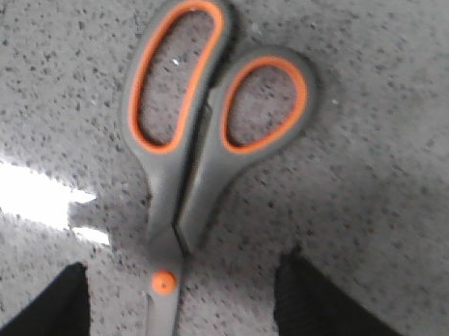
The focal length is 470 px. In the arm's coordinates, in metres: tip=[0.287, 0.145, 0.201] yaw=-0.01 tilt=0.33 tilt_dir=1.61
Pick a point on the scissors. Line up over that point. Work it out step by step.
Scissors: pixel (189, 169)
Where the gripper would land: (190, 236)
Gap right in the image ≈ 0.001 m
Gap up in the image ≈ 0.029 m
Image right, in the arm's axes = (cos(yaw), sin(yaw)) = (cos(-0.01), sin(-0.01)) = (1.000, -0.010)
Image up, in the arm's axes = (-sin(yaw), cos(yaw)) = (0.010, 1.000)
Move = gap right · image right + gap up · image up = 0.001 · (1.000, -0.010) + 0.029 · (0.010, 1.000) = (0.001, 0.029) m
Goal = tip + move = (0.287, 0.145) + (0.001, 0.029) = (0.288, 0.174) m
Distance to move = √(0.001² + 0.029²) = 0.029 m
Lined up before the move (within 0.02 m)? 0.029 ≥ 0.02, so no
